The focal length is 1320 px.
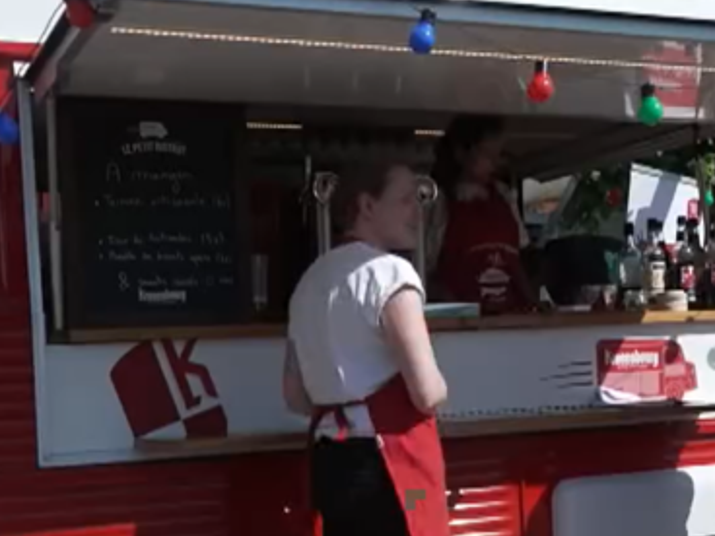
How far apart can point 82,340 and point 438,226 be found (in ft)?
5.85

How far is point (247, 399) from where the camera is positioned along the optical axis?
13.7ft

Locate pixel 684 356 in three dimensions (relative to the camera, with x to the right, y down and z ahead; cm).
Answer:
(122, 33, 494)

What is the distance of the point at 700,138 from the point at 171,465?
286cm

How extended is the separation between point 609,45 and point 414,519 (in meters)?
1.55

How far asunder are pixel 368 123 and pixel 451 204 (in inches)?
19.1

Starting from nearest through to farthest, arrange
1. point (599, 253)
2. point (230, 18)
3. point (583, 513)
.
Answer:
point (230, 18) → point (583, 513) → point (599, 253)

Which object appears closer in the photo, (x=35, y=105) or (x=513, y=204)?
(x=35, y=105)

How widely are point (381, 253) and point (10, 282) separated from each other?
1.11 meters

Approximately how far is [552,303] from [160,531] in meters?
2.17

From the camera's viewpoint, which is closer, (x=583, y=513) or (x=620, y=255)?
(x=583, y=513)

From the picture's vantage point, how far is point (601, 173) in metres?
6.63

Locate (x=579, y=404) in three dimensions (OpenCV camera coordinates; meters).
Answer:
(0.79, 0.49, 4.68)

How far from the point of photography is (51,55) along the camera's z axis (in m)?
3.65

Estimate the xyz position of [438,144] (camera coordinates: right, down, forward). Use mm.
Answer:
(332, -502, 5549)

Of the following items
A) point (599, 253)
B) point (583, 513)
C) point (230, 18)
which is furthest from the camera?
point (599, 253)

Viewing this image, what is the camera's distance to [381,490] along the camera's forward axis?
11.9 feet

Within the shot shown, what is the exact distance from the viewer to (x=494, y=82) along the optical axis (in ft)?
15.5

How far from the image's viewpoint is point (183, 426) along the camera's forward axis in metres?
4.04

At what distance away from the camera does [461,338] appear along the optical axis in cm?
447

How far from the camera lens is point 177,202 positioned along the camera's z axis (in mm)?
4270

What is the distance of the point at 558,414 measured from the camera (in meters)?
4.62

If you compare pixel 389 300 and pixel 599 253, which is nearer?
pixel 389 300
